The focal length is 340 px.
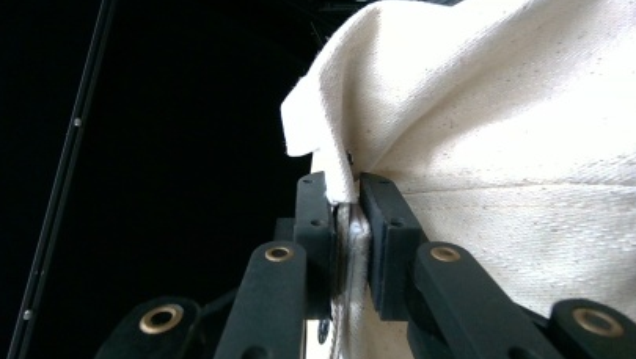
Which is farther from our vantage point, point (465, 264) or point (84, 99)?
point (84, 99)

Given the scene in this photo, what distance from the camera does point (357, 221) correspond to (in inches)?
3.47

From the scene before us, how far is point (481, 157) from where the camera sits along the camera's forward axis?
14.6 centimetres

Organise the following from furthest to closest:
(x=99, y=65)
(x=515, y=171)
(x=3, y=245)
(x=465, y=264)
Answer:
(x=99, y=65) → (x=3, y=245) → (x=515, y=171) → (x=465, y=264)

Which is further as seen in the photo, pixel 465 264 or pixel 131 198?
pixel 131 198

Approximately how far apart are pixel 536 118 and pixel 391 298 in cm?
10.7

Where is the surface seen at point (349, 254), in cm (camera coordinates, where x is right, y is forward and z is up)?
(0.8, 8.6, -1.9)

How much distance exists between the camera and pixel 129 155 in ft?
3.268

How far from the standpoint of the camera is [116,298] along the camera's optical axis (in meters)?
0.973

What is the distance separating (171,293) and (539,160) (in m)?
1.136

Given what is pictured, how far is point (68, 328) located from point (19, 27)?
80.0 centimetres

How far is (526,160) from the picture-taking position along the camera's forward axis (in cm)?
13.9

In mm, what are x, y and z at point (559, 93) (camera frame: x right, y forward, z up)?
(96, 135, 34)

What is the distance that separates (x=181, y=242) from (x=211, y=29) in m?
0.719

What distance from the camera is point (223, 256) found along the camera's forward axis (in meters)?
1.159

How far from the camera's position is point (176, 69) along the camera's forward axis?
1079 mm

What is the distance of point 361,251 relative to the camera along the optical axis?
0.280 ft

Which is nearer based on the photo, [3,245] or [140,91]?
[3,245]

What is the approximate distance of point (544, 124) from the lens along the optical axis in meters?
0.138

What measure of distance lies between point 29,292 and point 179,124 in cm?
59.6

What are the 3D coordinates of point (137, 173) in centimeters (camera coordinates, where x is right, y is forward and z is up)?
(-53.9, 100.8, 1.9)

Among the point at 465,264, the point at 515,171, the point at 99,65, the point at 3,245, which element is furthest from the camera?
the point at 99,65

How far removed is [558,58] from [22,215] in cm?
112.7
